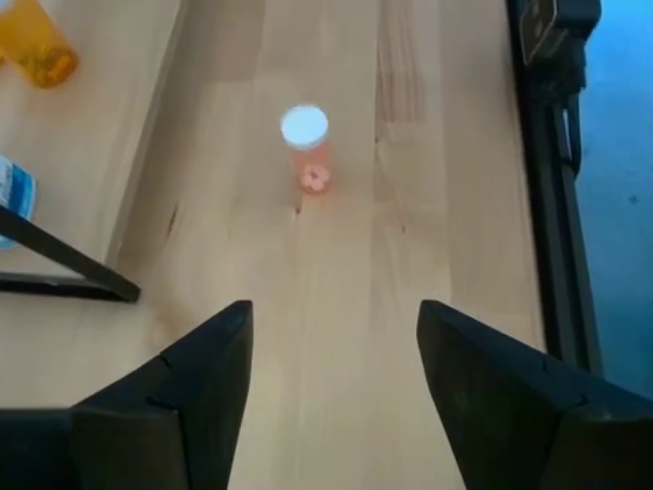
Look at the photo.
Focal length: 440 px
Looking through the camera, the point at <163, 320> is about 27.4 centimetres away.
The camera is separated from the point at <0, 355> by 27.3 centimetres.
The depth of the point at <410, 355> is 25.6 centimetres.
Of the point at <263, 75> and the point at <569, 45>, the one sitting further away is the point at <263, 75>.
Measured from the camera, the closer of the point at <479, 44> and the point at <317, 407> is the point at <317, 407>.
